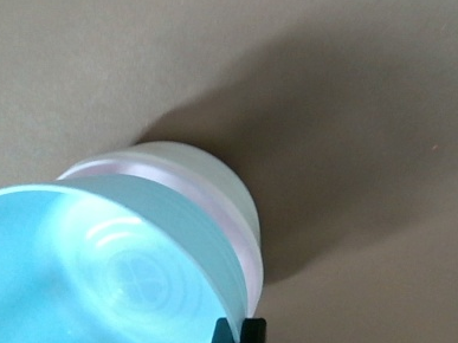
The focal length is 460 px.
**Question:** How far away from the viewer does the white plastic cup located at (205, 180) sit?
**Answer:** About 0.217 m.

